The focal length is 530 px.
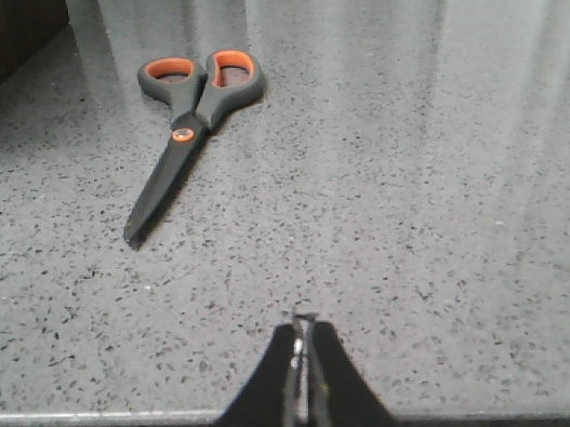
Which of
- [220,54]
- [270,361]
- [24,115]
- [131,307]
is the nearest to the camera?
[270,361]

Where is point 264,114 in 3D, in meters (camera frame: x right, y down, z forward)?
(-0.012, -0.059, 0.316)

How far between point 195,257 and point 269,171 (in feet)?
0.231

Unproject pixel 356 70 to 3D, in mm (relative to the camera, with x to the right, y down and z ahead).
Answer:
(49, -99, 368)

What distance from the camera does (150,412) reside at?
0.157 meters

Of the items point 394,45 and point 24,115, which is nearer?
point 24,115

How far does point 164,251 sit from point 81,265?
0.103 feet

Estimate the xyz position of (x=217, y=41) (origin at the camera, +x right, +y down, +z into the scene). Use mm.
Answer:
(-52, -134, 419)

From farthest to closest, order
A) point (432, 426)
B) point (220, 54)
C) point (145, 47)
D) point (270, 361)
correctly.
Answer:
point (145, 47) → point (220, 54) → point (432, 426) → point (270, 361)

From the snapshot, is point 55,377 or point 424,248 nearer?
point 55,377

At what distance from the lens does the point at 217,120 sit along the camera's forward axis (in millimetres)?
300

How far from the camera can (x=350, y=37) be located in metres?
0.425

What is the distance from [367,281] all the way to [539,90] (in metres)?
0.218

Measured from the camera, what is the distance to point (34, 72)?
0.363 meters

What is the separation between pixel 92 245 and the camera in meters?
0.218

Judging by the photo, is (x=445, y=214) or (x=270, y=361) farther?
(x=445, y=214)

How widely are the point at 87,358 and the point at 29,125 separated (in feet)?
0.583

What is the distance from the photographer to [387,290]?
0.196 metres

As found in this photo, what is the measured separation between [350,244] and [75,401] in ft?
0.374

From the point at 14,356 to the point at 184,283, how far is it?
59mm

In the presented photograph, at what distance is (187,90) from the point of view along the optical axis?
0.318 metres

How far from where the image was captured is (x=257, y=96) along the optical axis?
0.334 metres

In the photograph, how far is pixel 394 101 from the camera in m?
0.328
